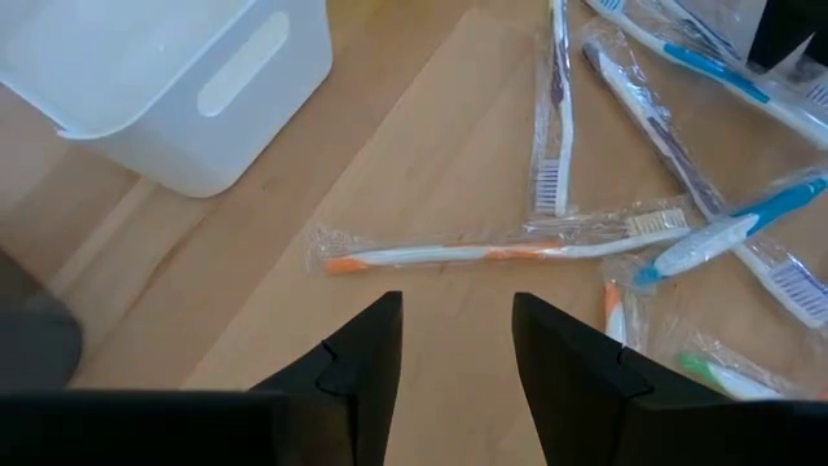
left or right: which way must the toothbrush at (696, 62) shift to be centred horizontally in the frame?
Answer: left
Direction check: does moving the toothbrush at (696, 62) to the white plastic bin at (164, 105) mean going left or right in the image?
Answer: left
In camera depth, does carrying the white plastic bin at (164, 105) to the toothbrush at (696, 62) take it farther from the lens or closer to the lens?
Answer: farther
